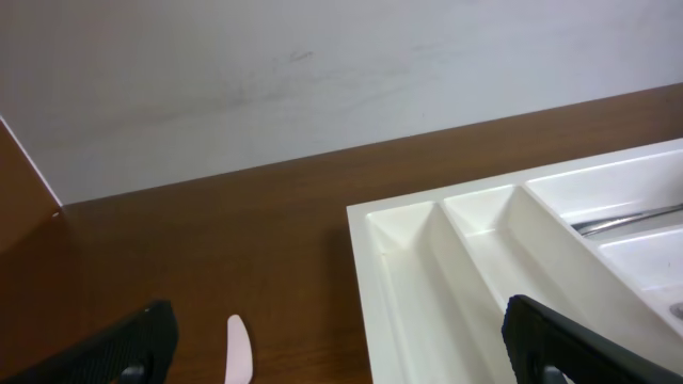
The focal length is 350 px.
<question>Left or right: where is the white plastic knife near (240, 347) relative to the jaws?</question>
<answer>left</answer>
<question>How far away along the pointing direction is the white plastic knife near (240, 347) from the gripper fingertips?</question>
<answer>0.136 m</answer>
